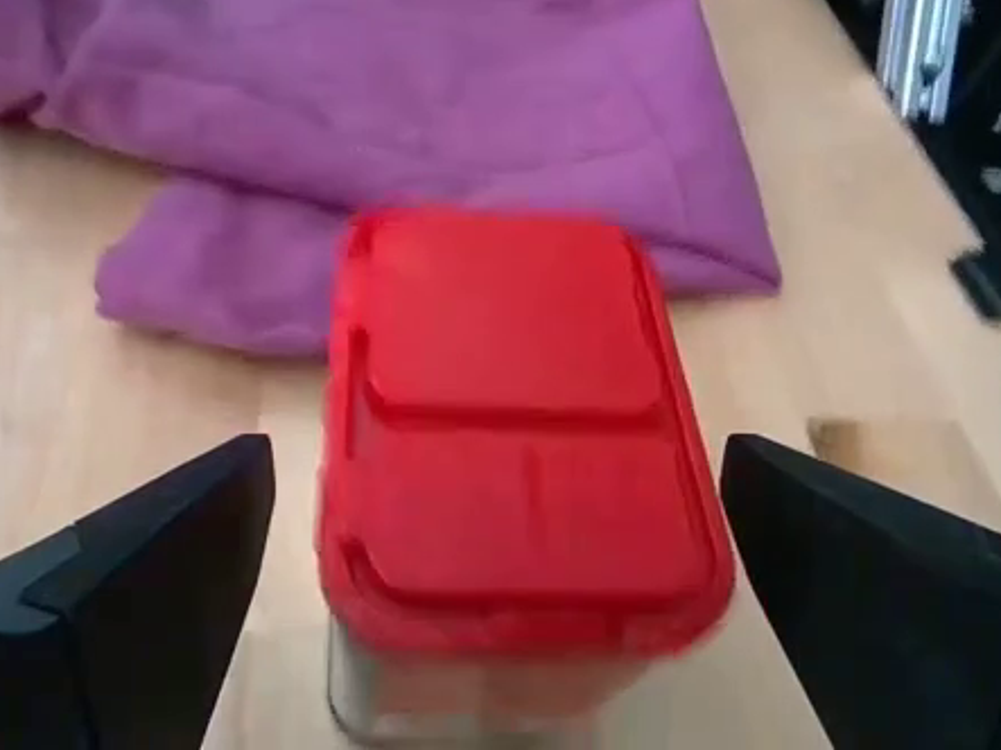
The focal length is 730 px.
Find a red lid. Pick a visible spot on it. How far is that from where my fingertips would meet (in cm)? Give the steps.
Where the fingertips would meet: pixel (494, 478), depth: about 11.0 cm
Red lid: pixel (523, 536), depth: about 8.1 cm
Forward = object depth - fingertip depth = 8.1 - 11.0 = -2.9 cm
Right of the fingertips: about 0.1 cm
Down from the fingertips: about 0.1 cm
Distance = sqrt(forward^2 + right^2 + down^2) = sqrt((-2.9)^2 + 0.1^2 + 0.1^2) = 2.9 cm
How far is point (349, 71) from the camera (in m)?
0.239
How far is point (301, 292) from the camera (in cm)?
18.6
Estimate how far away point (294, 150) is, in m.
0.206
